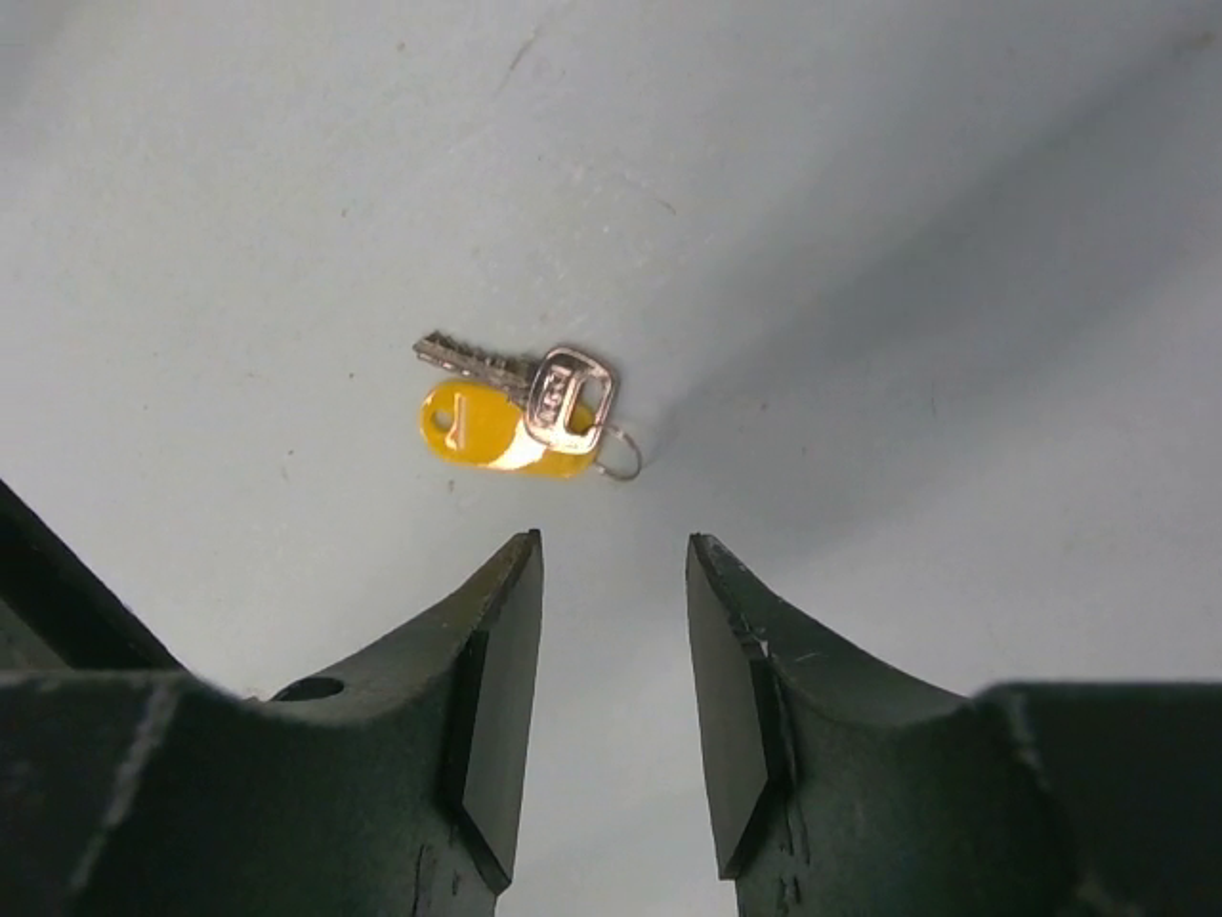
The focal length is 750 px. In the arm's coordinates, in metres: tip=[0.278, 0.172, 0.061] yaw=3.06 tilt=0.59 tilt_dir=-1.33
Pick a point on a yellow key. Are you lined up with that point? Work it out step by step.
Yellow key: at (472, 425)
Going straight down, the gripper lands at: (657, 463)
Error right in the picture ≈ -0.049 m
Error up in the picture ≈ 0.009 m
Picture right, in the arm's axes = (cos(yaw), sin(yaw)) = (cos(3.06), sin(3.06)) = (-0.997, 0.082)
Picture up, in the arm's axes = (-sin(yaw), cos(yaw)) = (-0.082, -0.997)
Move = error right × picture right + error up × picture up = -0.049 × (-0.997, 0.082) + 0.009 × (-0.082, -0.997) = (0.048, -0.013) m
New position = tip + move = (0.278, 0.172) + (0.048, -0.013) = (0.326, 0.159) m
Distance to move = √(0.048² + (-0.013)²) = 0.050 m
Lined up (within 0.02 m)? 0.050 ≥ 0.02, so no
